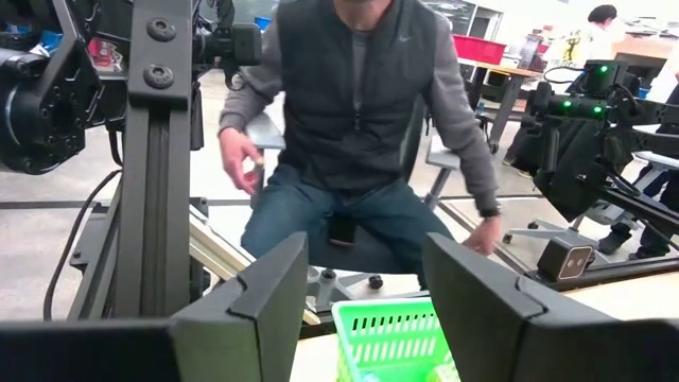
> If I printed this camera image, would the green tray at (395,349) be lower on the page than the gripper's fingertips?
Yes.
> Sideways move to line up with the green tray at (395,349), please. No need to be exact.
Just about 4 centimeters right.
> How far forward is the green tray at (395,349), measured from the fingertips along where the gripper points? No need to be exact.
It's 13 centimeters.
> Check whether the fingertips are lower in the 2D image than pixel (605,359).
No.
